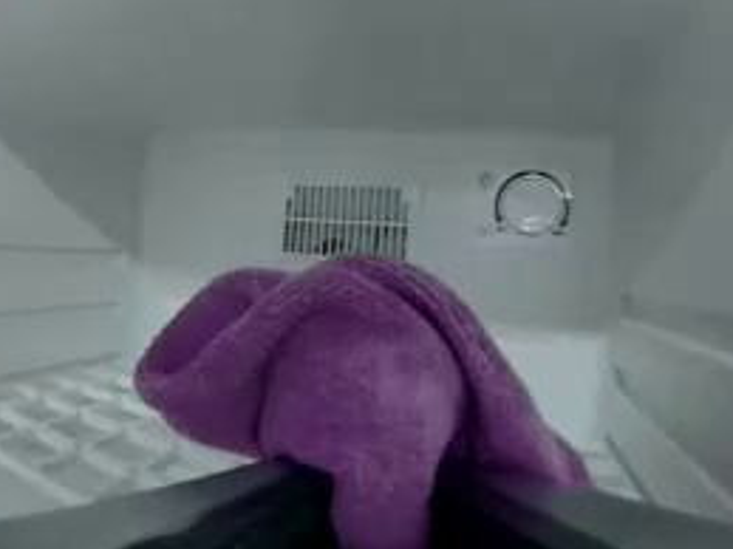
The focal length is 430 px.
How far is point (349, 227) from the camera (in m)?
0.273
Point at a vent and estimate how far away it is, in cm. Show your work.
Position in the image: (324, 216)
Endpoints: (284, 218), (408, 222)
Size in pixels = sqrt((408 - 284)^2 + (222 - 218)^2) = 124 px
Physical size ≈ 8.4 cm
Depth = focal length * physical size / size in pixels = 430 * 8.4 / 124 = 29.1 cm
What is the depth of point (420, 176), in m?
0.262
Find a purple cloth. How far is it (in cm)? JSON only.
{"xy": [355, 369], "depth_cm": 9.2}
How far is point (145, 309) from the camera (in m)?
0.312
